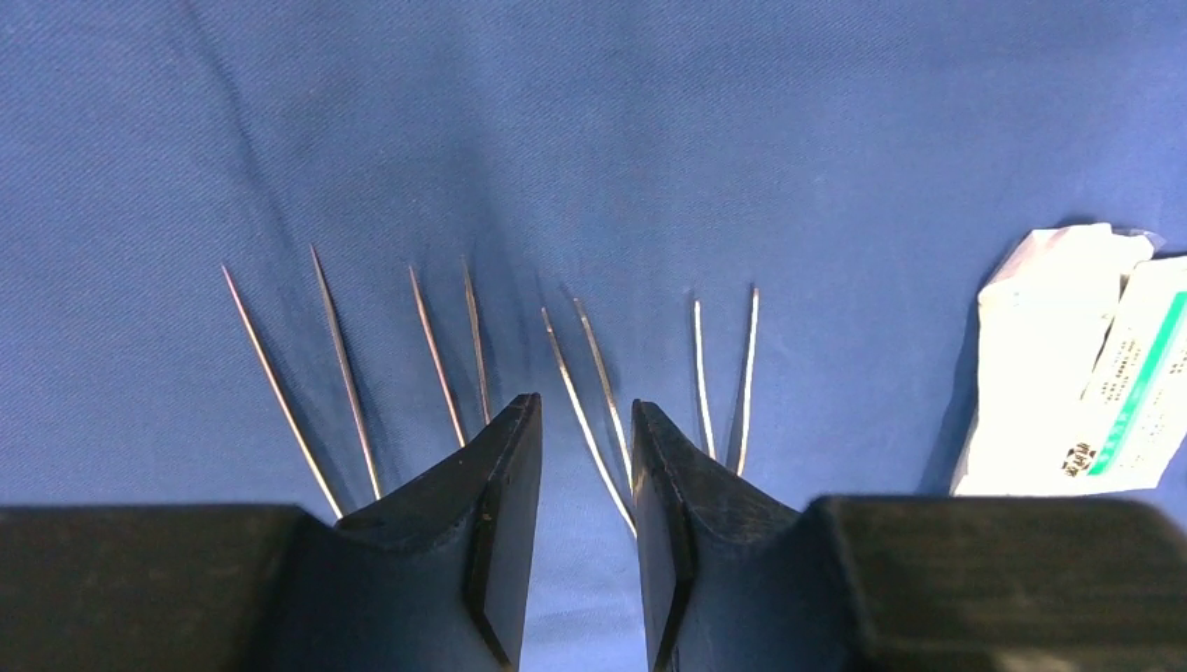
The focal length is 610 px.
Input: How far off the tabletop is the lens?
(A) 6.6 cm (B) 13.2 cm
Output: (B)
